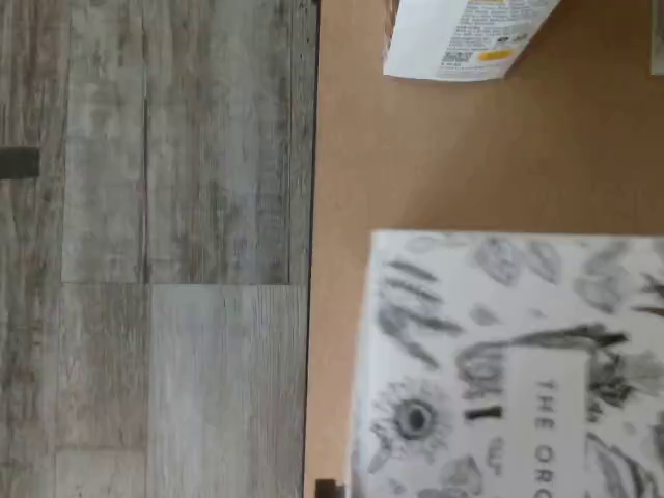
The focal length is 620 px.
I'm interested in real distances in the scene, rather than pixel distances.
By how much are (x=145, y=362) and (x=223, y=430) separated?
6.1 centimetres

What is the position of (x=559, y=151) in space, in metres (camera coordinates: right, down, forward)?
(0.105, -0.052, 0.301)

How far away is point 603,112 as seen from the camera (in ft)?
0.988

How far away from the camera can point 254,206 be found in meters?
0.374

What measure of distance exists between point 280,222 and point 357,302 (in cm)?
9.8

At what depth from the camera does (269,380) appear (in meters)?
0.369

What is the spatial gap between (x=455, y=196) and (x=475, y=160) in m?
0.020

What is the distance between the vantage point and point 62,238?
0.373 m

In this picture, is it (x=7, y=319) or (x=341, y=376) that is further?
(x=7, y=319)

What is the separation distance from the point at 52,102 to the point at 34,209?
0.213 ft

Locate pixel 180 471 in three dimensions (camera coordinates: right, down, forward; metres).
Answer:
(-0.094, 0.123, 0.366)

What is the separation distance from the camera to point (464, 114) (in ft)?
0.989

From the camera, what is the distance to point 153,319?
0.371 metres

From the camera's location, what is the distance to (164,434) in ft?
1.205

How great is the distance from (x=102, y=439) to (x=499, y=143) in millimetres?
276

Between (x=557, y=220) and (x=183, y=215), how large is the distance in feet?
0.694

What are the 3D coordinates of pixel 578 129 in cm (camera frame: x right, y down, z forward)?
(11.4, -6.3, 30.1)

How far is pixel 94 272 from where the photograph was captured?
1.221ft

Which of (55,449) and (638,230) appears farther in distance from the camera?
(55,449)

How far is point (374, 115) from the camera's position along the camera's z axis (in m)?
0.302

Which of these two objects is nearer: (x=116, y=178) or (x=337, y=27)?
(x=337, y=27)
